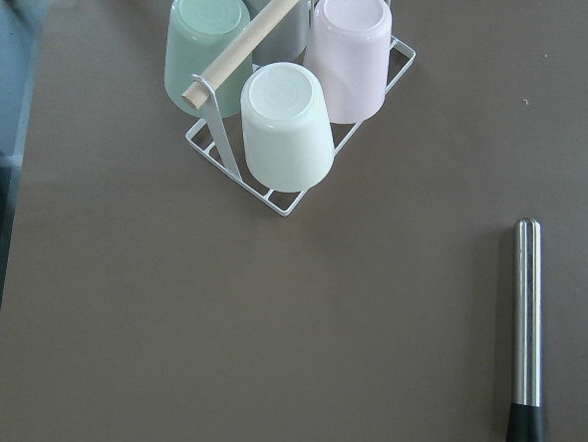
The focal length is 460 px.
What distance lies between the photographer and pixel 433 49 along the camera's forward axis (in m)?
0.513

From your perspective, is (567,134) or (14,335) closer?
(14,335)

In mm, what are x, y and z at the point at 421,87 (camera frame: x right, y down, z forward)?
(137, -144, 501)

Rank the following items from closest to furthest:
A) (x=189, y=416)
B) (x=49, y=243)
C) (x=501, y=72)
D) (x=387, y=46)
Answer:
(x=387, y=46)
(x=189, y=416)
(x=49, y=243)
(x=501, y=72)

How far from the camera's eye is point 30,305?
44.3 centimetres

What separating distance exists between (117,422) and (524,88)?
52.9 cm

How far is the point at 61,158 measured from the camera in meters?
0.482

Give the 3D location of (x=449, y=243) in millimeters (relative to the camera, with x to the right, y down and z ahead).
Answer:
(154, 23, 456)

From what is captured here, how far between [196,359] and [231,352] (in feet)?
0.107

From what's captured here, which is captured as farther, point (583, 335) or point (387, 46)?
point (583, 335)

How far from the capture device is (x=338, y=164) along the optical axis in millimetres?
479

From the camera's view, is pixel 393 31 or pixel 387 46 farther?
pixel 393 31

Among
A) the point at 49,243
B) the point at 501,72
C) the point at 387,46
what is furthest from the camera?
the point at 501,72

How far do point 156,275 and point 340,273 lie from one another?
0.583 ft

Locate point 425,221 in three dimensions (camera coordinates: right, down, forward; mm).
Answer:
(131, 1, 462)

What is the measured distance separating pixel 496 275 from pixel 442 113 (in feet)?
0.585

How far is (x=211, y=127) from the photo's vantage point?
367mm

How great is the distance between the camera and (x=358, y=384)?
42.2cm

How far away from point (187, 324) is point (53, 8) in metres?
0.391

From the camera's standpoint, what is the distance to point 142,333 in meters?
0.436

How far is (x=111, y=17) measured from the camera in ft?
1.729

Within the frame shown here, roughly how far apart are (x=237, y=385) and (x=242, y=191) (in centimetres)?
18.7

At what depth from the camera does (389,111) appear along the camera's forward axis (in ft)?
1.620
